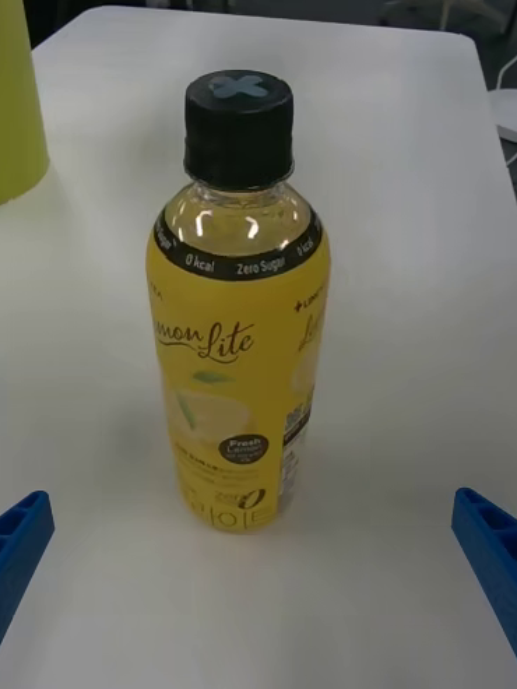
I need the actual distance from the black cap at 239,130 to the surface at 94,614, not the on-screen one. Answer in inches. 9
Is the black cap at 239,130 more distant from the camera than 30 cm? No.
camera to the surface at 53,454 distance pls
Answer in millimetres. 303
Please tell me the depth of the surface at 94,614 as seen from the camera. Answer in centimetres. 25
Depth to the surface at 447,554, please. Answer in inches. 11
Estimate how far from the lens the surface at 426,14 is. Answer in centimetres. 336
